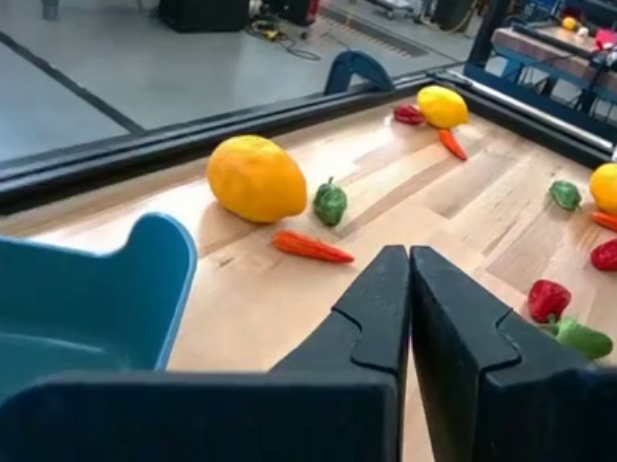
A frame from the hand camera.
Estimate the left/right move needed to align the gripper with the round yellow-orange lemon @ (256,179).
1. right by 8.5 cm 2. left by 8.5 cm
2. left by 8.5 cm

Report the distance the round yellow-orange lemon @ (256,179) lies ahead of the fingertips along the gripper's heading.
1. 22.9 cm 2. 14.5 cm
1. 22.9 cm

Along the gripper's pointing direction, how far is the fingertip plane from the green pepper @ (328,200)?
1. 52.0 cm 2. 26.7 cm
2. 26.7 cm

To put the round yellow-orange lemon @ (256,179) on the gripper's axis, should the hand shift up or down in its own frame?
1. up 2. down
2. down

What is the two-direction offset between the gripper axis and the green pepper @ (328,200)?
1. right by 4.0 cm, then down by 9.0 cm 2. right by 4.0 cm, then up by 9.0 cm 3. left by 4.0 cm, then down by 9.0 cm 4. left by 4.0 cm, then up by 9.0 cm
3. left by 4.0 cm, then down by 9.0 cm

